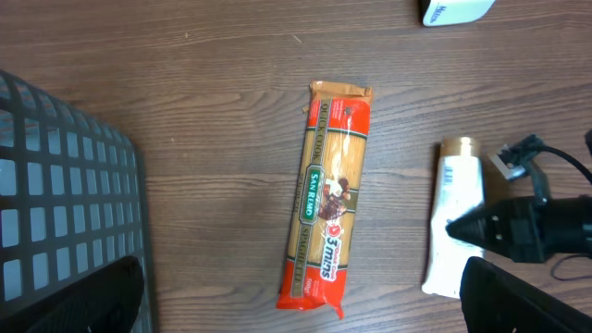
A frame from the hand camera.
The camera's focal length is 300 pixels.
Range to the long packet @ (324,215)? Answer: 39.9cm or so.
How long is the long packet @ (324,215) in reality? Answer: I make the long packet @ (324,215) about 31.2cm.
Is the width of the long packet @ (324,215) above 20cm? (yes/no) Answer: No.
